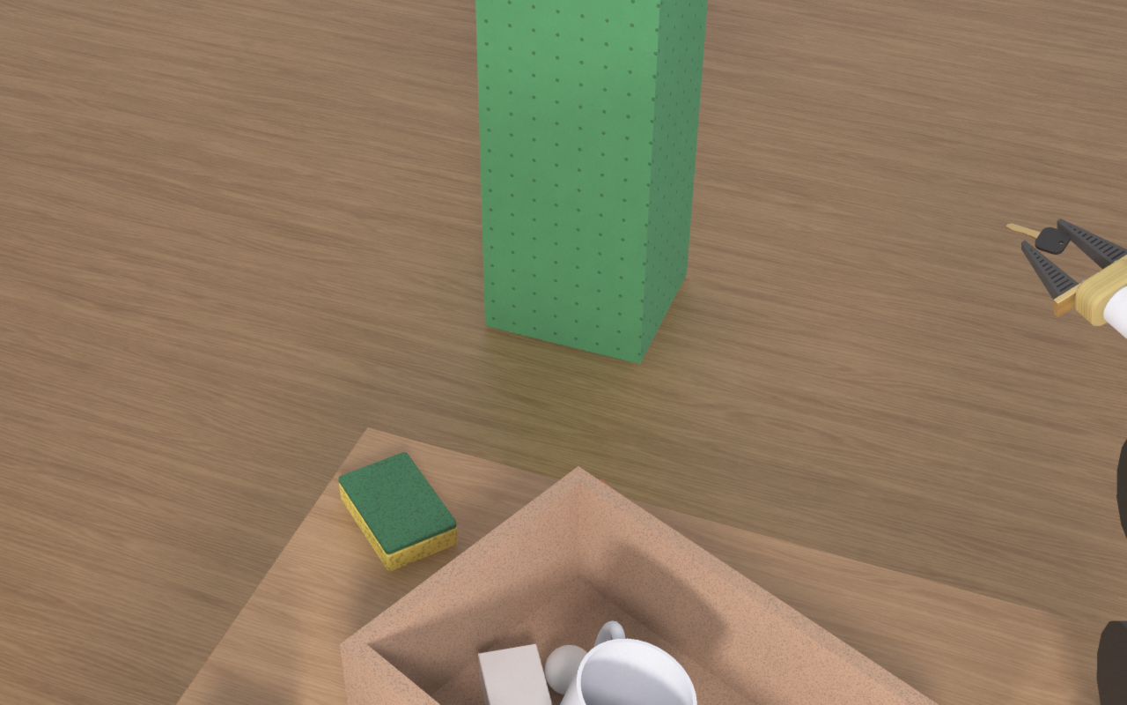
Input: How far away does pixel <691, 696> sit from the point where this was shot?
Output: 113 centimeters
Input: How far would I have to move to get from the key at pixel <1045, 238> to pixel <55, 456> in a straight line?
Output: 168 centimeters
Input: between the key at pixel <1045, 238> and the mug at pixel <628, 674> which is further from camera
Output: The key
